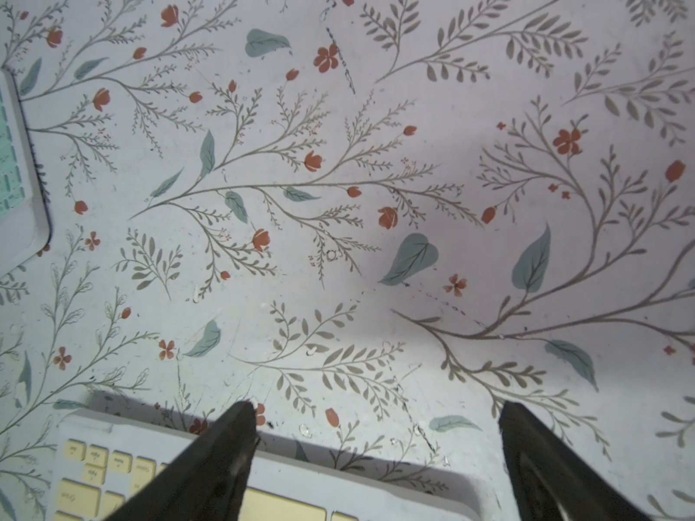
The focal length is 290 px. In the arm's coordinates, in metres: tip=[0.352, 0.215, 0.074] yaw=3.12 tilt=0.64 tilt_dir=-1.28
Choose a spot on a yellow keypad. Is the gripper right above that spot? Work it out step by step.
Yellow keypad: at (79, 498)
Going straight down, the gripper lands at: (405, 376)
Gap right in the image ~ -0.193 m
Gap up in the image ~ -0.072 m
Image right, in the arm's axes = (cos(yaw), sin(yaw)) = (cos(3.12), sin(3.12)) = (-1.000, 0.022)
Image up, in the arm's axes = (-sin(yaw), cos(yaw)) = (-0.022, -1.000)
Move = gap right * image right + gap up * image up = -0.193 * (-1.000, 0.022) + (-0.072) * (-0.022, -1.000) = (0.195, 0.068) m
Target = tip + move = (0.352, 0.215) + (0.195, 0.068) = (0.547, 0.283) m
Distance to move = sqrt(0.195**2 + 0.068**2) = 0.207 m
Lined up (within 0.02 m)? 0.207 >= 0.02, so no
